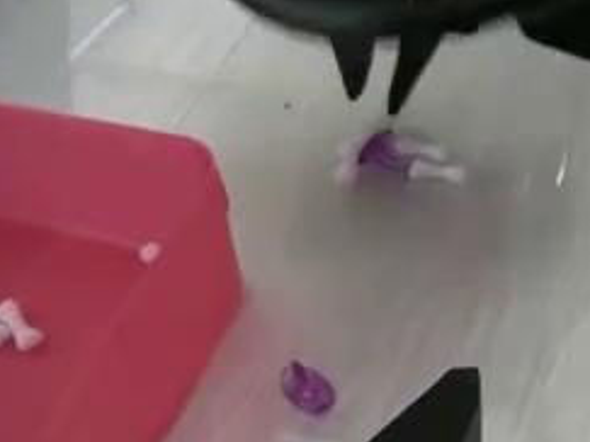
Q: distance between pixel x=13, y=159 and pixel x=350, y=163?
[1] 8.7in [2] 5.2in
2
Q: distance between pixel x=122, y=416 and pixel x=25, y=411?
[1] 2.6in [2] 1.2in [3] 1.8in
1
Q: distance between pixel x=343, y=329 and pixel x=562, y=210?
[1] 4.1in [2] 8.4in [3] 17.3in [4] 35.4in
1
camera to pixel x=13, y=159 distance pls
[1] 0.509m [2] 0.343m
2
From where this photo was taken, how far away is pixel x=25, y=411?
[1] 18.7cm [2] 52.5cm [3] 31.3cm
3
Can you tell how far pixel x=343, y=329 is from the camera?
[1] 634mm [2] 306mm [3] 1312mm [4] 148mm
2
